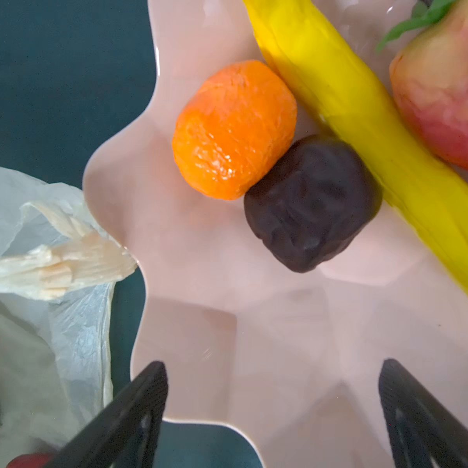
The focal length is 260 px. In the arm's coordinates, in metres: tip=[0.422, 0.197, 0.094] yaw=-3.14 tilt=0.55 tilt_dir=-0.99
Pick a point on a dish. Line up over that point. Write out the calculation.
Dish: pixel (210, 283)
Going straight down, the gripper lands at: (299, 317)
Gap right in the image ≈ -0.048 m
Gap up in the image ≈ 0.019 m
Image right, in the arm's axes = (cos(yaw), sin(yaw)) = (cos(-3.14), sin(-3.14)) = (-1.000, -0.002)
Image up, in the arm's axes = (-sin(yaw), cos(yaw)) = (0.002, -1.000)
Move = gap right × image right + gap up × image up = -0.048 × (-1.000, -0.002) + 0.019 × (0.002, -1.000) = (0.048, -0.019) m
Goal = tip + move = (0.422, 0.197) + (0.048, -0.019) = (0.470, 0.178) m
Distance to move = √(0.048² + (-0.019)²) = 0.052 m
Lined up already (within 0.02 m)? 0.052 ≥ 0.02, so no
